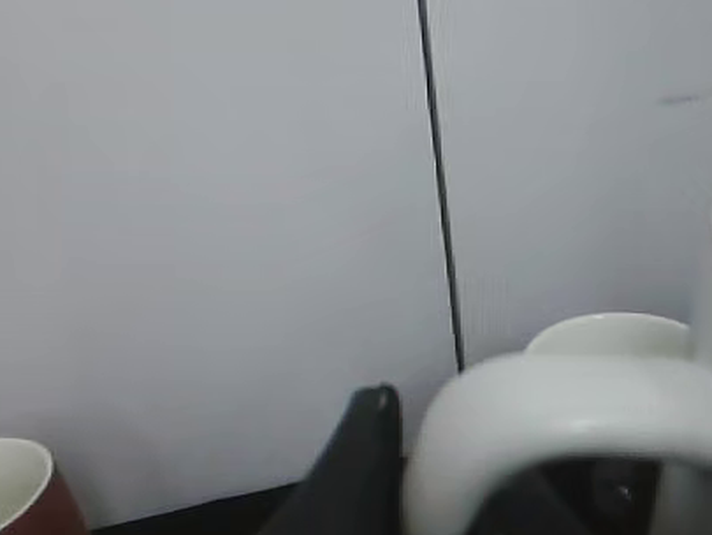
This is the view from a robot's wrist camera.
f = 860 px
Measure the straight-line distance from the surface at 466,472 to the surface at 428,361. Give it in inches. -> 15.2 inches
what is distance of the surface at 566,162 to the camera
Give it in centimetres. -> 44.2 centimetres
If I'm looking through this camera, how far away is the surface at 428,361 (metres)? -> 0.467 metres
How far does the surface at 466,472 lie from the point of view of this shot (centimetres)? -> 8.4 centimetres
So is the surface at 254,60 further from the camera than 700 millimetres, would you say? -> nope
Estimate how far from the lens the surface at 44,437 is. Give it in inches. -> 17.6 inches
